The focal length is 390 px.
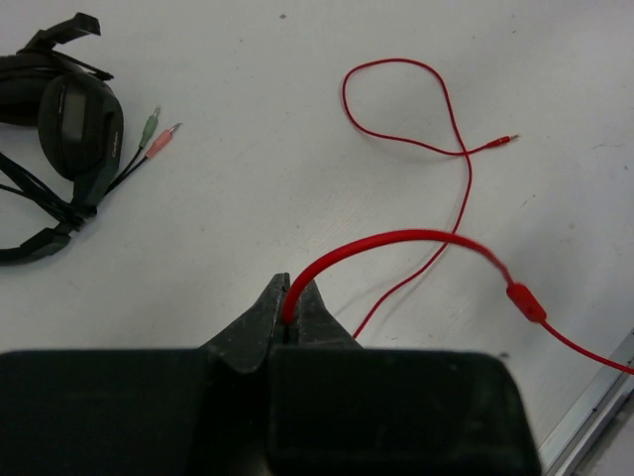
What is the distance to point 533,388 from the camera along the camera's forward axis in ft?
1.158

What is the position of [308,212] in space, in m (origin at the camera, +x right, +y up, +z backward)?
(-0.001, 0.028, -0.375)

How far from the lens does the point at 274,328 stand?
0.094 m

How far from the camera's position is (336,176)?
386 mm

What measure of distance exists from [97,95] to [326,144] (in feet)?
0.681

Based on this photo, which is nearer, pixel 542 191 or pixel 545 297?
pixel 545 297

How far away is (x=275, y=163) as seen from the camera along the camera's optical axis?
384mm

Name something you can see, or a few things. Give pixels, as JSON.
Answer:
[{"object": "cable", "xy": [415, 236]}]

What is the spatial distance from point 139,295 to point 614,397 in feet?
1.466

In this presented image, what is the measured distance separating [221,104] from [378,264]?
8.83 inches

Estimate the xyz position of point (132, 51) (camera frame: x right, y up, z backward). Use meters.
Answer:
(-0.184, 0.197, -0.399)

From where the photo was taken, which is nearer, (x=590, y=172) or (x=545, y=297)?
(x=545, y=297)

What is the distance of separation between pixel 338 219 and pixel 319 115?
11.3 centimetres

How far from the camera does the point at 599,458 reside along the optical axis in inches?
13.47

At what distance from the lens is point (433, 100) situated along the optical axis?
416mm

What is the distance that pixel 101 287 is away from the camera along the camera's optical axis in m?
0.342

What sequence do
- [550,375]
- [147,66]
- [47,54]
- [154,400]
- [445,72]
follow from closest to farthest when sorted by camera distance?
1. [154,400]
2. [47,54]
3. [550,375]
4. [147,66]
5. [445,72]

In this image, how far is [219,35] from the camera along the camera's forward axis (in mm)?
412
